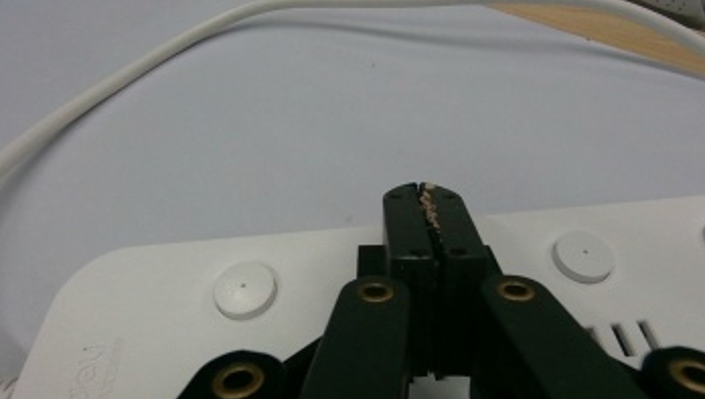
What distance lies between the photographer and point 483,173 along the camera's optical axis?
170 millimetres

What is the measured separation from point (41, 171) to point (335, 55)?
14.1 centimetres

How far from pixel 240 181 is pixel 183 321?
0.081 metres

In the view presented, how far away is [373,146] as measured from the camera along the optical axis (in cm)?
18.4

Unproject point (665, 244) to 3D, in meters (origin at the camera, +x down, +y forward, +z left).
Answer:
(0.011, 0.107, -0.080)

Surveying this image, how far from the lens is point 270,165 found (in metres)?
0.179

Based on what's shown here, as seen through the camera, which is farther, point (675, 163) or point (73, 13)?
point (73, 13)

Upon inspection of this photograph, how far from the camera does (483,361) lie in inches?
2.64

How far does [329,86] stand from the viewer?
0.705 feet

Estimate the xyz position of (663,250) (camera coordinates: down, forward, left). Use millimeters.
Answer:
(13, 106, -79)

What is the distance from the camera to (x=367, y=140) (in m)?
0.187

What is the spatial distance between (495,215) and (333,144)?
0.088 metres

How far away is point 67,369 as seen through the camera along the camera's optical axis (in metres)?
0.094

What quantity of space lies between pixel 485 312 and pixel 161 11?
28.5 cm

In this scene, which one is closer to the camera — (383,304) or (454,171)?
(383,304)

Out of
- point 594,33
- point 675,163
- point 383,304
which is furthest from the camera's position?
point 594,33

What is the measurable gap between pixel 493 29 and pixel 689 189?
5.40 inches

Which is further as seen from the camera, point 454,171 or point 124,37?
point 124,37

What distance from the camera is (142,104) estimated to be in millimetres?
212

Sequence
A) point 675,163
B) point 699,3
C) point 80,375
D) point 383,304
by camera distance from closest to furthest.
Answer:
point 383,304, point 80,375, point 675,163, point 699,3

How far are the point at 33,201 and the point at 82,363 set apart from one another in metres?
0.106

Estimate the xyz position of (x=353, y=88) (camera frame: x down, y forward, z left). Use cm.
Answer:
(-5.3, 21.3, -0.1)

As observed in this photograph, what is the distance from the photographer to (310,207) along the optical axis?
0.163m
